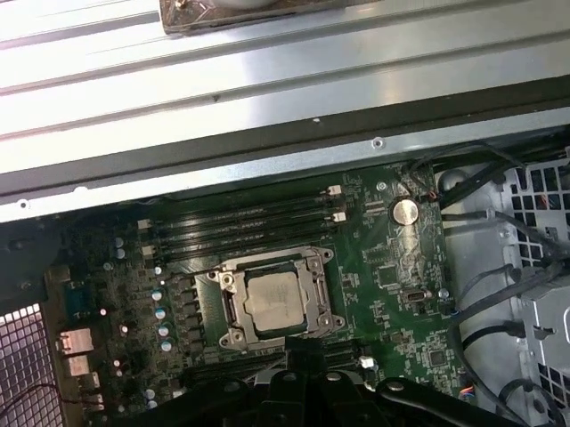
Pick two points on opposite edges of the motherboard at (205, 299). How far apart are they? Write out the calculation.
Real span ≈ 30.7 cm
Opposite edges: (66, 313), (448, 277)
Span in pixels = √((448 - 66)² + (313 - 277)²) = 384 px
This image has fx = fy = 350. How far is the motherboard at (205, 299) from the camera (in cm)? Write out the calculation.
Depth = focal length · real span / span in pixels = 350 · 30.7 / 384 = 28.0 cm
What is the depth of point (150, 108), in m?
0.31
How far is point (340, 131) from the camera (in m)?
0.13
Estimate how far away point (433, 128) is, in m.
0.14
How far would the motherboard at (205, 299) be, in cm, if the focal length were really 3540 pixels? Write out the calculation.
Depth = focal length · real span / span in pixels = 3540 · 30.7 / 384 = 283.0 cm
